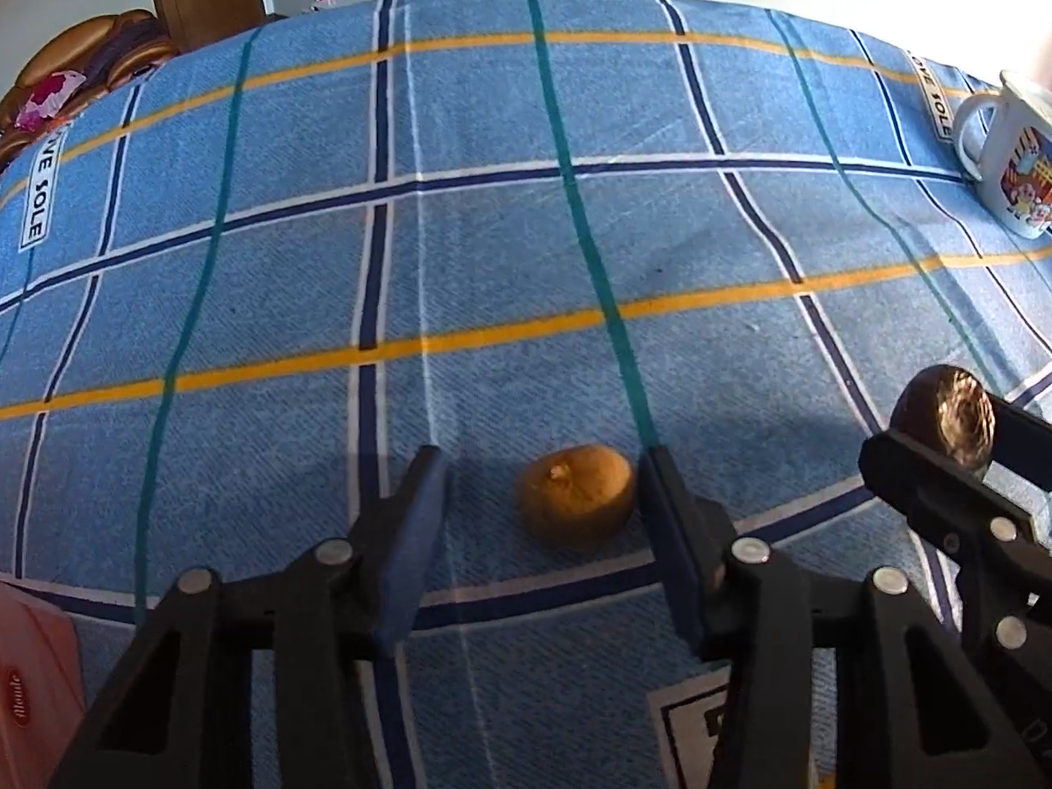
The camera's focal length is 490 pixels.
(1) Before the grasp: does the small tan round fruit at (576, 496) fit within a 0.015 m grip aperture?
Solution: No
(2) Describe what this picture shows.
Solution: A black two-fingered gripper reaches around a small round tan object on a blue checked cloth, with another gripper holding a dark brown object on the right.
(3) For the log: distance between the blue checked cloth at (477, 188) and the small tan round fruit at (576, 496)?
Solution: They're about 0.13 m apart.
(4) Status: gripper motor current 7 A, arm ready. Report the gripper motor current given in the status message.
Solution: The gripper motor current is 7 A.
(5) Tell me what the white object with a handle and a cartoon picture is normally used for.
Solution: Holding drinks
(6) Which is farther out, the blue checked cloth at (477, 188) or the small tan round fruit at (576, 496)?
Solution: That's the blue checked cloth.
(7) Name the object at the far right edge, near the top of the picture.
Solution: A white mug
